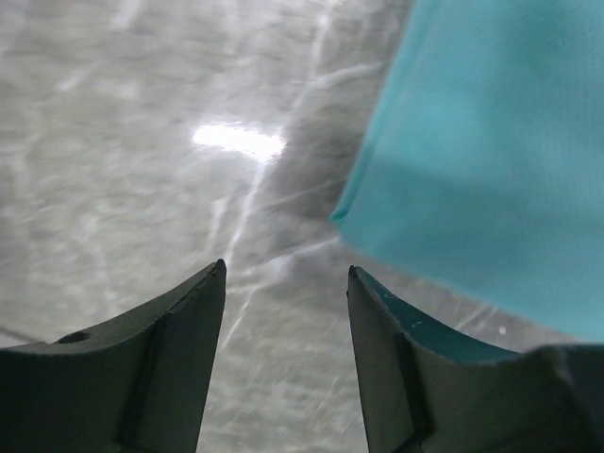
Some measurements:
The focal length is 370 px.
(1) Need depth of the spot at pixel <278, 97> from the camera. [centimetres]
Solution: 15.4
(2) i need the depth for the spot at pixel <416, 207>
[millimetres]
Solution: 159
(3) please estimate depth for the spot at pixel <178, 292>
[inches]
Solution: 4.3
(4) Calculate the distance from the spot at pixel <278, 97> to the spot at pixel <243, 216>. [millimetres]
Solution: 61
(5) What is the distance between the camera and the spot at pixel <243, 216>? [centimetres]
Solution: 18.6
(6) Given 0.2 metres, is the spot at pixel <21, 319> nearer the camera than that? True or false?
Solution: false
